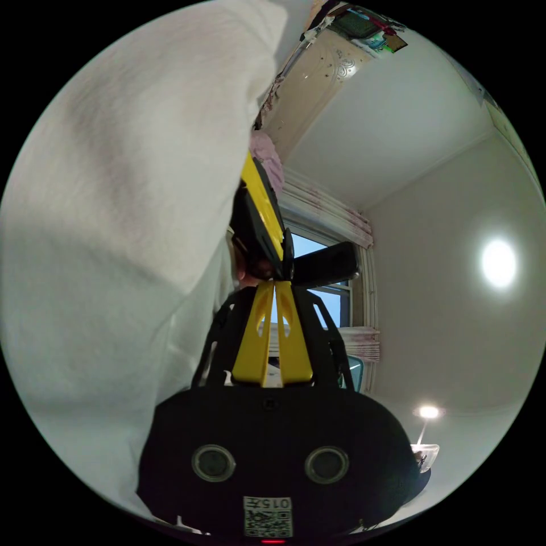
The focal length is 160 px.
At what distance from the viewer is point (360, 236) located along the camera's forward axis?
3.14 m

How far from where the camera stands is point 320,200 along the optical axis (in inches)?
112.71

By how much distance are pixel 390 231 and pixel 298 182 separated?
2.20 m

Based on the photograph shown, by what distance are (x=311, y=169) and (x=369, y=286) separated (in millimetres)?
2765

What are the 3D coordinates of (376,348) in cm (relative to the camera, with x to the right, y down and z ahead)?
(204.3, 138.3, 264.1)

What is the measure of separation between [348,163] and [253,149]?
2414 mm

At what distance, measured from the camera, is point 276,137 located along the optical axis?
2222mm

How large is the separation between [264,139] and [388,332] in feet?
11.72

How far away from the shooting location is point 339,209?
3.06 metres

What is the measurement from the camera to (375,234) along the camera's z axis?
10.686 feet

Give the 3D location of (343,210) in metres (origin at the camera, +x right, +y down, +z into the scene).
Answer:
(1.483, -1.498, 3.095)

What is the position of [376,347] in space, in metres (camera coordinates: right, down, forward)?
(2.045, 1.362, 2.650)

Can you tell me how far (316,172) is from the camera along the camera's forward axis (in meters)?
2.83

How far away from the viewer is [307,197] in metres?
2.73

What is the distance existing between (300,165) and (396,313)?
344.9 centimetres

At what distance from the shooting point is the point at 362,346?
2656 millimetres

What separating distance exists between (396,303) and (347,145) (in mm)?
3080

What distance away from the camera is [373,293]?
3006 mm
